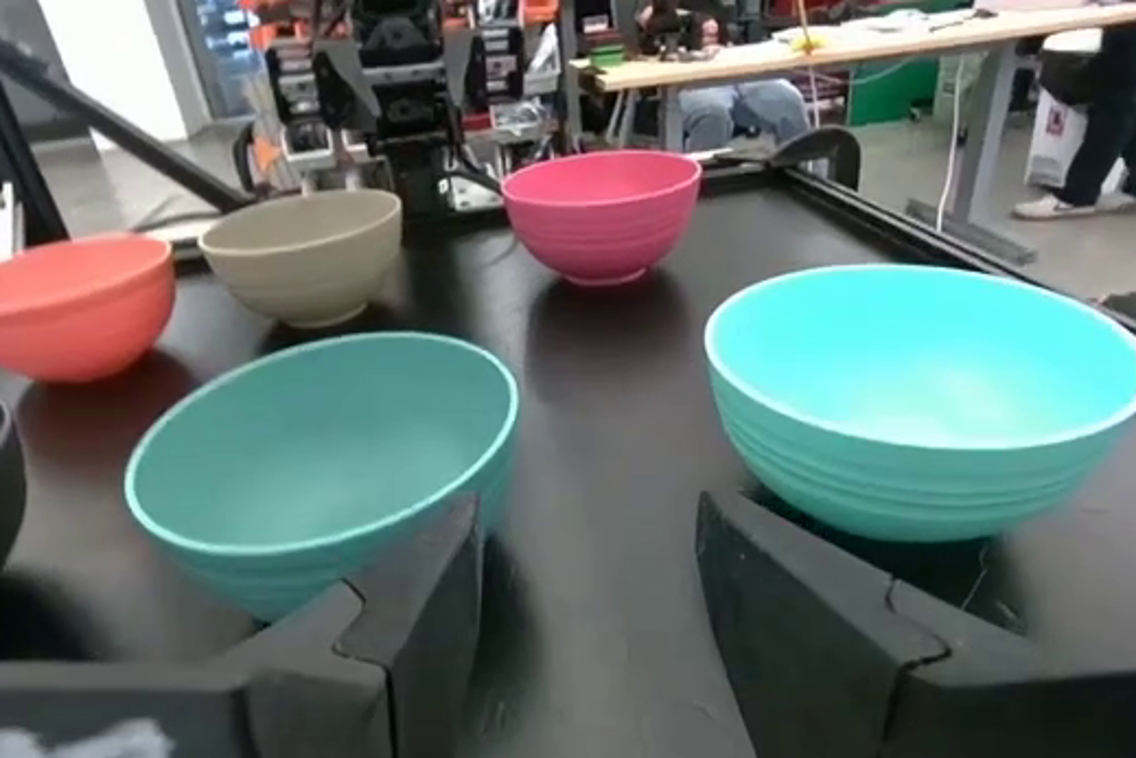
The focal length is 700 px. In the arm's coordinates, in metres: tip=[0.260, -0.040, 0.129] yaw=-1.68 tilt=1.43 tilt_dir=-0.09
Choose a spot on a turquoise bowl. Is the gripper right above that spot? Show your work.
Turquoise bowl: pixel (933, 391)
Spot straight below the gripper: below the picture
Error right in the picture ≈ 0.166 m
Error up in the picture ≈ 0.197 m
Picture right, in the arm's axes = (cos(yaw), sin(yaw)) = (cos(-1.68), sin(-1.68)) = (-0.109, -0.994)
Picture up, in the arm's axes = (-sin(yaw), cos(yaw)) = (0.994, -0.109)
Move = error right × picture right + error up × picture up = 0.166 × (-0.109, -0.994) + 0.197 × (0.994, -0.109) = (0.178, -0.186) m
Target = tip + move = (0.260, -0.040) + (0.178, -0.186) = (0.438, -0.226) m
Length of the move = √(0.178² + (-0.186)²) = 0.257 m
Lined up (within 0.02 m)? 0.257 ≥ 0.02, so no
